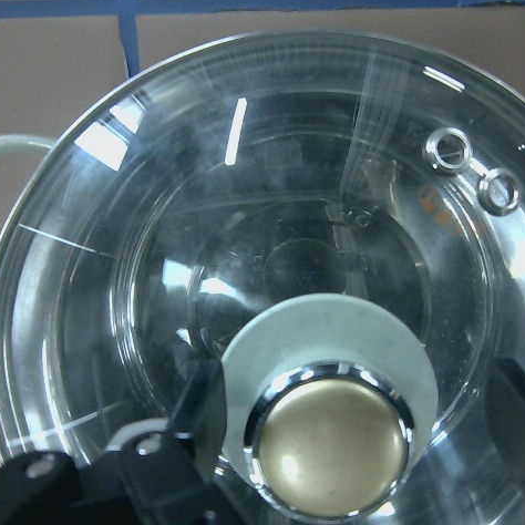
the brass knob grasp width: 3.7 centimetres
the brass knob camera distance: 12.9 centimetres
